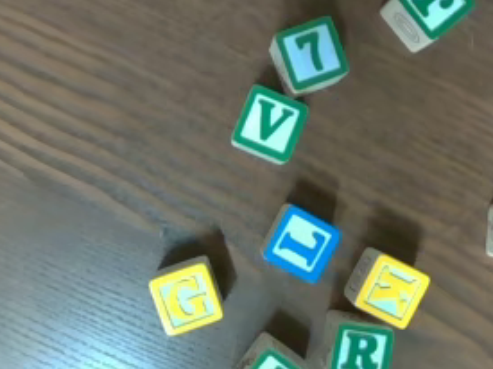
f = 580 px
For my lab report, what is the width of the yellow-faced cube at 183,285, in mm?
Around 30 millimeters, I'd say.
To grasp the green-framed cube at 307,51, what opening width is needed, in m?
Approximately 0.033 meters.
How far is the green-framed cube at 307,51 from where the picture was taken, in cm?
About 28.5 centimeters.
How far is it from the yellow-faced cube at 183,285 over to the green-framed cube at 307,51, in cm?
It's about 13.0 centimeters.
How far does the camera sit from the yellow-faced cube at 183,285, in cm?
About 28.9 centimeters.
